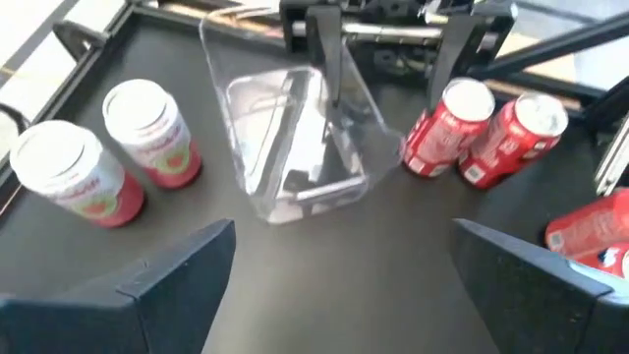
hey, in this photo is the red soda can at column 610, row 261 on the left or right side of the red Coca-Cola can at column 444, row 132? right
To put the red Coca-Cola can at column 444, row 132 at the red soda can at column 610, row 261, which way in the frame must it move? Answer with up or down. down
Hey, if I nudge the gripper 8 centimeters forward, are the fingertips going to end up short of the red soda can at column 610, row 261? yes
